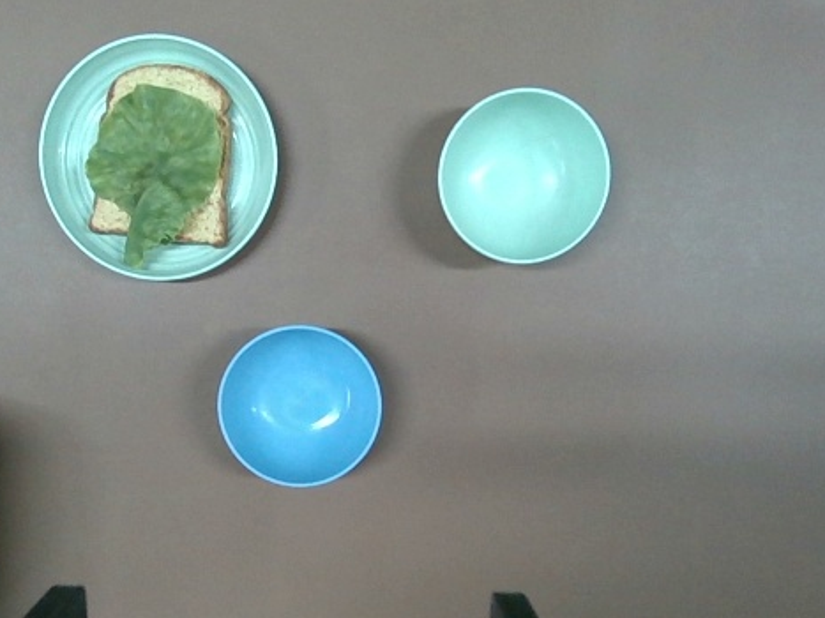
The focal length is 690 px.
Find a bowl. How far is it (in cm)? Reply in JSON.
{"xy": [525, 156], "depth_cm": 57.3}
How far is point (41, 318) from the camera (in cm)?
61.1
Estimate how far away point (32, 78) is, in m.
0.582
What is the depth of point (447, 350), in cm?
61.0
